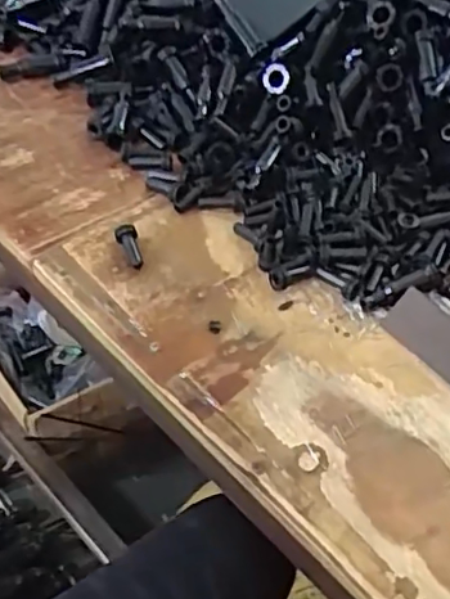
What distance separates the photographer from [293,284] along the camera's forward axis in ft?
1.997

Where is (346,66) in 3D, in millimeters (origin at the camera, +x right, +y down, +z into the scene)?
(116, -219, 744)

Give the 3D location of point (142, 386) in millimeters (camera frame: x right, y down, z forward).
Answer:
(-61, 65, 541)

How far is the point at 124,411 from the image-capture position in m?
1.183

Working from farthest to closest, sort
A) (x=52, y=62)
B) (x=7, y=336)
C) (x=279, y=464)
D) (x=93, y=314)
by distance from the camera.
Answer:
(x=7, y=336) → (x=52, y=62) → (x=93, y=314) → (x=279, y=464)

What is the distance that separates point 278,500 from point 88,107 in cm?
44.2

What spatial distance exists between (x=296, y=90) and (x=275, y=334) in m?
0.241

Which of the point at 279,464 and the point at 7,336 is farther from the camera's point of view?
the point at 7,336

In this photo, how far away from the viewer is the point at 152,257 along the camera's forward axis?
0.634 metres

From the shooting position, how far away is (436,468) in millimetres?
510

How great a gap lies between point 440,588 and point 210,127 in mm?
440

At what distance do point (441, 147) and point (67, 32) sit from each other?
15.28 inches

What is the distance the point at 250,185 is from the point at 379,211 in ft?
0.375

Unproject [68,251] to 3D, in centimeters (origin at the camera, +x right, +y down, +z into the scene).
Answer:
(-12.9, -3.7, 62.3)

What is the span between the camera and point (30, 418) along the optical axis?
3.626ft

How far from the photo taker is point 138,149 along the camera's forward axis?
0.705 m

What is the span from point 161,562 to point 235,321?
0.190m

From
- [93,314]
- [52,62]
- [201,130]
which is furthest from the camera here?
[52,62]

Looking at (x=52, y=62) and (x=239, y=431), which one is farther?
(x=52, y=62)

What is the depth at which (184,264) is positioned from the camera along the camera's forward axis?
61.9 cm

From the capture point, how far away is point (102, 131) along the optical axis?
2.343ft

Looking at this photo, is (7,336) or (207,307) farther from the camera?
(7,336)

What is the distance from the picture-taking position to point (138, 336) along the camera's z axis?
568 millimetres
